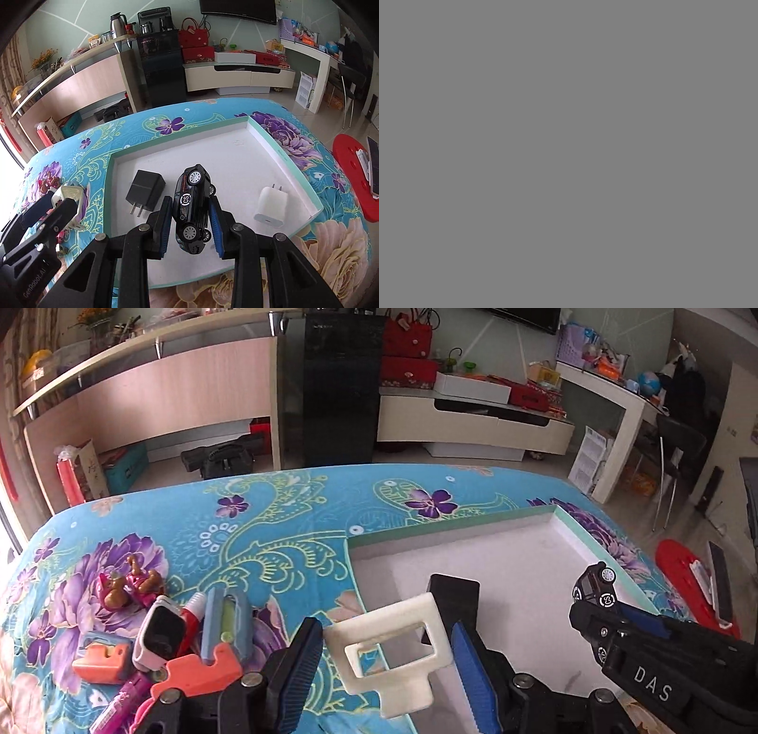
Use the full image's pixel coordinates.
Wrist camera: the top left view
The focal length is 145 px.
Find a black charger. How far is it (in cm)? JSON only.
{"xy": [145, 192], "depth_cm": 19.0}
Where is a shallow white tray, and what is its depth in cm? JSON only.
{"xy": [284, 163], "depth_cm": 20.7}
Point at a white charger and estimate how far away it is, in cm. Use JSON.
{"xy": [271, 206], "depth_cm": 15.3}
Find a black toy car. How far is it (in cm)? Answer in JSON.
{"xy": [193, 208], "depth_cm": 10.4}
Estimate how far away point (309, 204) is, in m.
0.157
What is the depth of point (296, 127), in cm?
28.5
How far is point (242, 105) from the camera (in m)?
0.356
